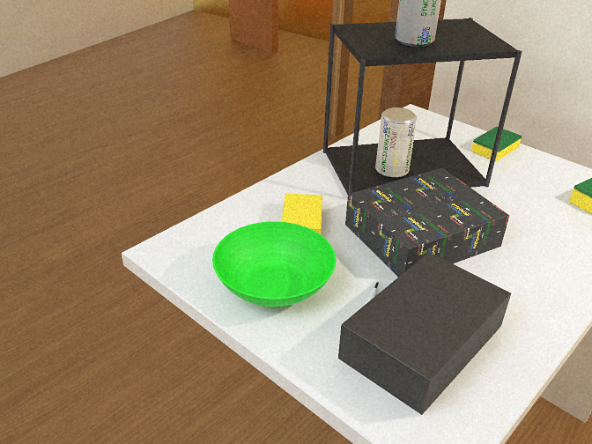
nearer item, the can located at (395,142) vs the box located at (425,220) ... the box
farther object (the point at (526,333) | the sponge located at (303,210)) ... the sponge located at (303,210)
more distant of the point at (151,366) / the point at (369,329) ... the point at (151,366)
